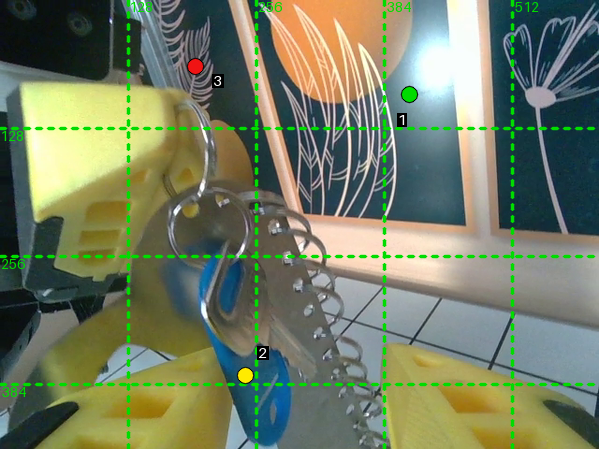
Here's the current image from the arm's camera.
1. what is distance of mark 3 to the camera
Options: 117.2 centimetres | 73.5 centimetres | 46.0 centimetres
73.5 centimetres
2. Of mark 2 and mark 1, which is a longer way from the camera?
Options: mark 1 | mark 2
mark 1
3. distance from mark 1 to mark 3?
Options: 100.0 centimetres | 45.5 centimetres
45.5 centimetres
